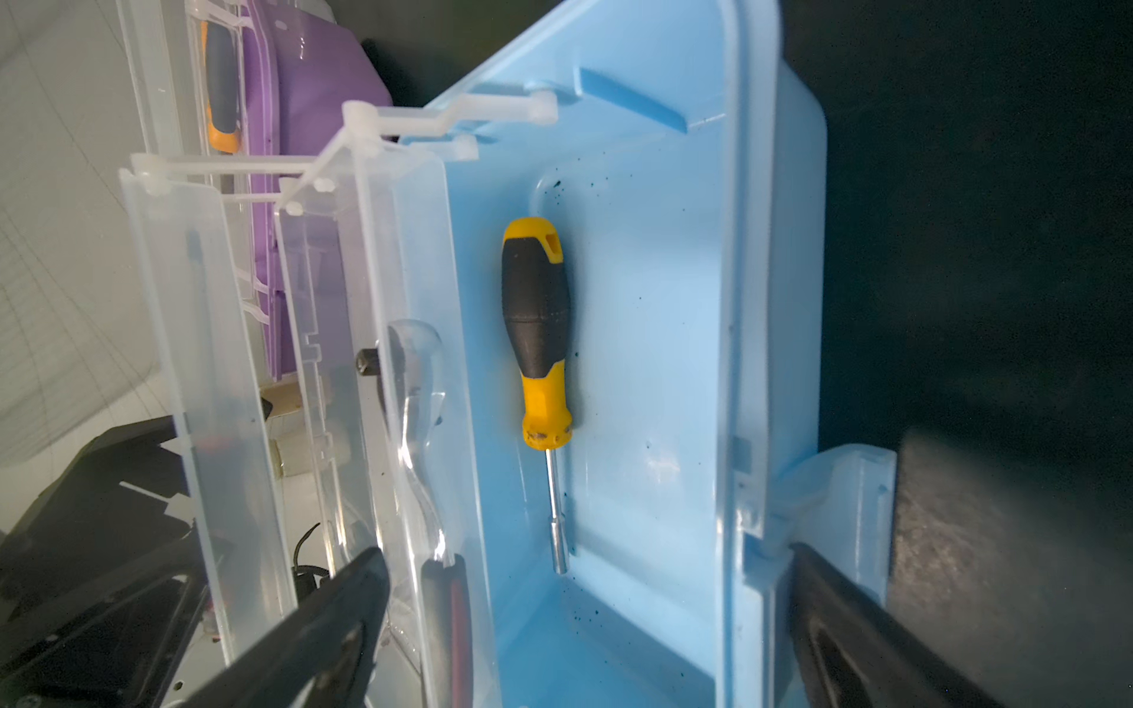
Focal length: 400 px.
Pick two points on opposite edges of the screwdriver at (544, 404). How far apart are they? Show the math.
Physical size ~ 19.0 cm
Endpoints: (529, 217), (558, 574)
Size in pixels = sqrt((558 - 529)**2 + (574 - 217)**2) = 358 px
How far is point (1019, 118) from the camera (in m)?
0.094
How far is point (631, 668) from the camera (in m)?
0.200
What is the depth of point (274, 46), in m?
0.246
